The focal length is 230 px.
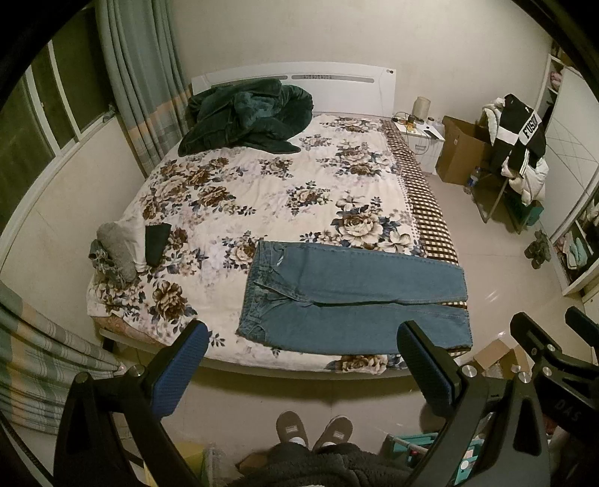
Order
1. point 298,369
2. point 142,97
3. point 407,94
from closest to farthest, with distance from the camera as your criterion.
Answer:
point 298,369
point 142,97
point 407,94

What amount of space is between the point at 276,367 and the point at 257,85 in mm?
1717

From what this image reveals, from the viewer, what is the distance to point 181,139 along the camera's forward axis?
1.708m

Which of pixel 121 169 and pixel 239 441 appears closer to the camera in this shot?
pixel 239 441

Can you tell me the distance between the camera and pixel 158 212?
1.039m

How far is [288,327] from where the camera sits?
2.380 ft

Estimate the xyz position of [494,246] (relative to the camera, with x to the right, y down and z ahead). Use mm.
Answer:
(1662, -72, 1456)

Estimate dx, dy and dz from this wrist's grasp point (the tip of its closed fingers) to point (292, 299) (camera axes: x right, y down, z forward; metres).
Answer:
(-0.030, 0.115, 0.641)

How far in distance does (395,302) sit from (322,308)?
0.256m

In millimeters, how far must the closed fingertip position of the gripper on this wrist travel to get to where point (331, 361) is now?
635

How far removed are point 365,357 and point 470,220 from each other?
1.716m

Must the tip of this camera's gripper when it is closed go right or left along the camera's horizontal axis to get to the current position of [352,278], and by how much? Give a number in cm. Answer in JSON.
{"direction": "right", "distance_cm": 17.9}

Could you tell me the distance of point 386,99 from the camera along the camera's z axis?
1.554 metres

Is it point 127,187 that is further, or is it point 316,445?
point 127,187

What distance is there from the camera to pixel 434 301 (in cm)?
72.6

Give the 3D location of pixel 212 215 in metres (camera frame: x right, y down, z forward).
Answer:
(-0.414, -0.183, 1.012)

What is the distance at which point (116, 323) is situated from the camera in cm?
73.5

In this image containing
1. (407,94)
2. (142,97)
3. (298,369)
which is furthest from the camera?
(407,94)

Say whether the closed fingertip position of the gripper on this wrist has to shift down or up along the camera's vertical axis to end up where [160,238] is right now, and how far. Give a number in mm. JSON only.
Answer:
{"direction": "up", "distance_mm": 108}

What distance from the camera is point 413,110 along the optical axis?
1.624m

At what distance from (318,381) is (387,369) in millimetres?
440

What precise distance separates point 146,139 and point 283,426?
2009 millimetres

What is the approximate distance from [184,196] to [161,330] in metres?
0.723

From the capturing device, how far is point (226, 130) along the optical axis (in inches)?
49.90

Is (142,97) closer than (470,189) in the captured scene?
Yes

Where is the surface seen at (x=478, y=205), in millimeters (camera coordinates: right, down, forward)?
(1698, -475, 1683)

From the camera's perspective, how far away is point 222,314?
2.521 ft
